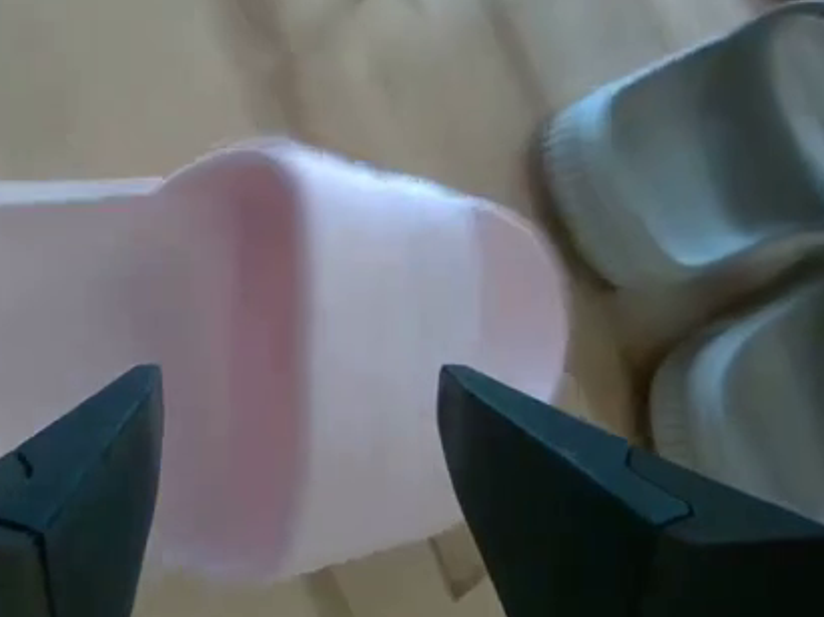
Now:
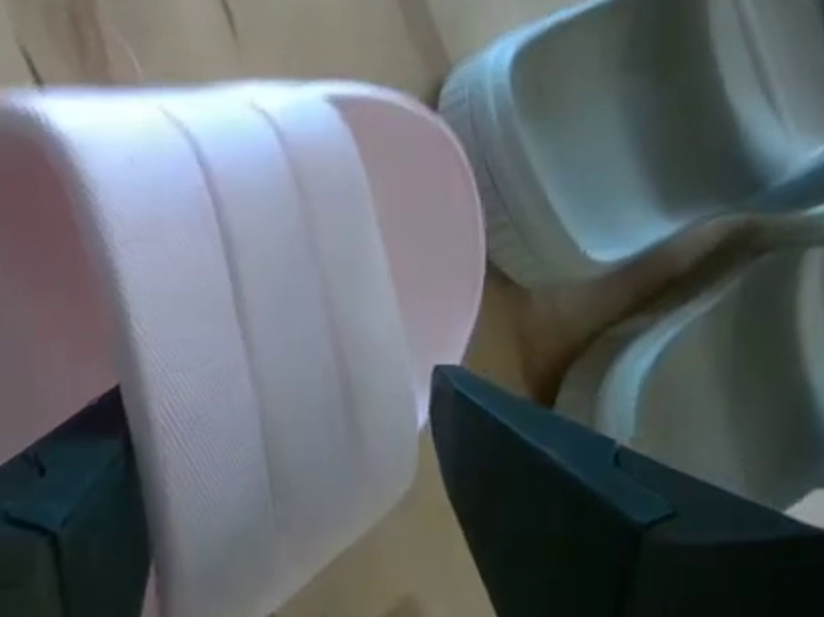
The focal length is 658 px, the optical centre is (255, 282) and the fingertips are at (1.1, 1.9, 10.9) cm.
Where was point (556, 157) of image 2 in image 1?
[645, 183]
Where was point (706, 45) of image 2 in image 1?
[771, 94]
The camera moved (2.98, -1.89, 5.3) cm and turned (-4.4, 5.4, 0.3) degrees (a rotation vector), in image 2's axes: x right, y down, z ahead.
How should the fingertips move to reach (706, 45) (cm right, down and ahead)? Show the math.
Match in image 1: (771, 94)
Lens distortion: small, but the point shifts too little to triangulate reliably
Estimated depth ≈ 25.3 cm
Right of the camera ≈ 17.6 cm
Down from the camera ≈ -9.3 cm
Offset = (right, down, depth) − fingertips = (17.6, -9.3, 25.3) − (1.1, 1.9, 10.9) = (16.5, -11.2, 14.4) cm
Is that point where the fingertips would close? no
